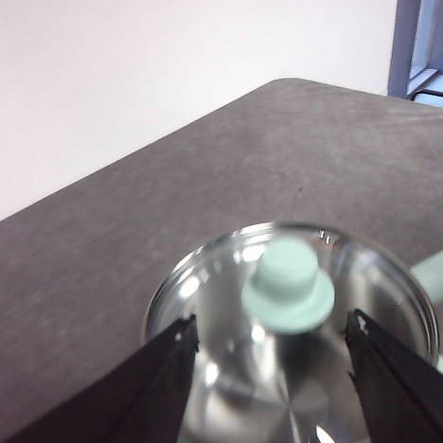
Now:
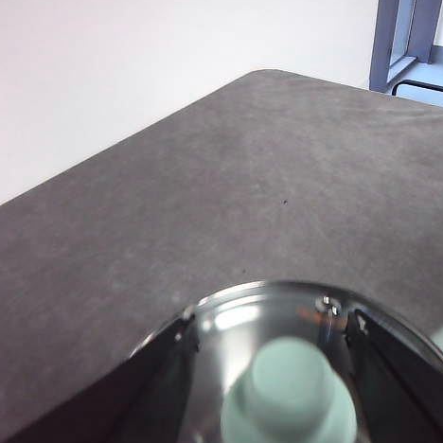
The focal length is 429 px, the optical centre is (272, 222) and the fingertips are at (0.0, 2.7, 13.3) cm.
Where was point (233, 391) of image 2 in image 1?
[250, 278]
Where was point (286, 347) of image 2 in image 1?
[287, 243]
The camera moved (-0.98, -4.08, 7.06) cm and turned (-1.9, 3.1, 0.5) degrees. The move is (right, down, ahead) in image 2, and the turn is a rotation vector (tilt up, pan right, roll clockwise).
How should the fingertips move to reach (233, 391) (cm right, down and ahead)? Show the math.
In image 1: (250, 278)
Lens distortion: small
Corrected for the turn = (250, 278) rotated by (1.9, -3.1, -0.5) degrees = (227, 264)
Shift in y = 264 − 391 = -127 px
Pixels from centre = 264 − 222 = 42 px
Depth = (focal length × move down − pixels from centre × move ahead) ÷ shift = (429 × (-4.08) − 42 × 7.06) ÷ (-127) = (-1750.32 − 296.52) ÷ (-127) = -2046.84 ÷ (-127) = 16.1 cm
Right of the camera = (x − centre x) × depth ÷ focal length = (233 − 272) × 16.1 ÷ 429 = -1.5 cm
Down from the camera = (y − centre y) × depth ÷ focal length = (391 − 222) × 16.1 ÷ 429 = 6.3 cm
Offset = (right, down, depth) − fingertips = (-1.5, 6.3, 16.1) − (0.0, 2.7, 13.3) = (-1.5, 3.6, 2.8) cm
Between the fingers? no
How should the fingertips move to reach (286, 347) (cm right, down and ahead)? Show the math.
In image 1: (287, 243)
Lens distortion: small
Corrected for the turn = (287, 243) rotated by (1.9, -3.1, -0.5) degrees = (264, 229)
Shift in y = 229 − 347 = -118 px
Pixels from centre = 229 − 222 = 7 px
Depth = (focal length × move down − pixels from centre × move ahead) ÷ shift = (429 × (-4.08) − 7 × 7.06) ÷ (-118) = (-1750.32 − 49.42) ÷ (-118) = -1799.74 ÷ (-118) = 15.3 cm
Right of the camera = (x − centre x) × depth ÷ focal length = (286 − 272) × 15.3 ÷ 429 = 0.5 cm
Down from the camera = (y − centre y) × depth ÷ focal length = (347 − 222) × 15.3 ÷ 429 = 4.5 cm
Offset = (right, down, depth) − fingertips = (0.5, 4.5, 15.3) − (0.0, 2.7, 13.3) = (0.5, 1.8, 2.0) cm
Between the fingers? no
